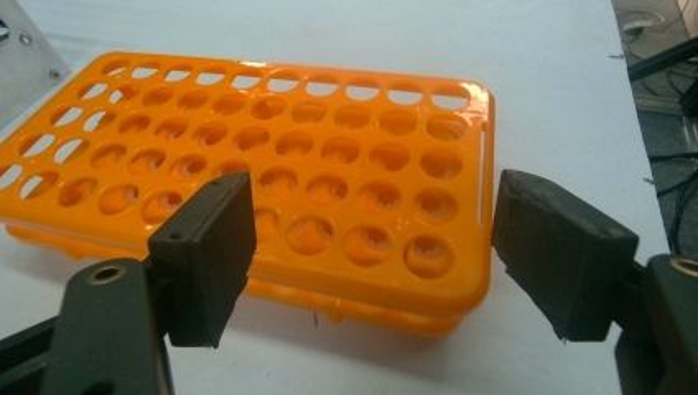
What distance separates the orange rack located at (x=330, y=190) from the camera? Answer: 6.1 inches
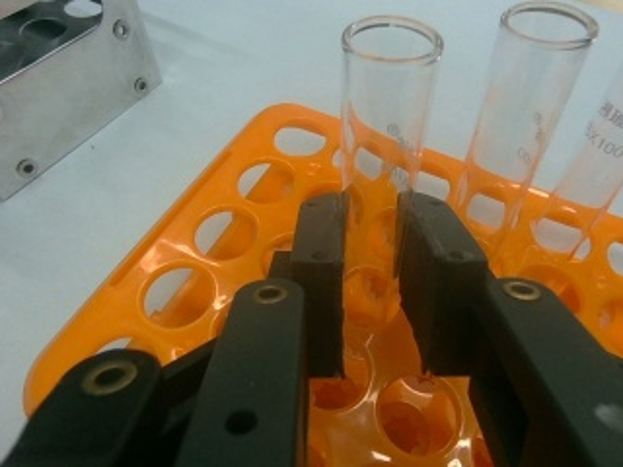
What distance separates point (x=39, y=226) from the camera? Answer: 7.4 inches
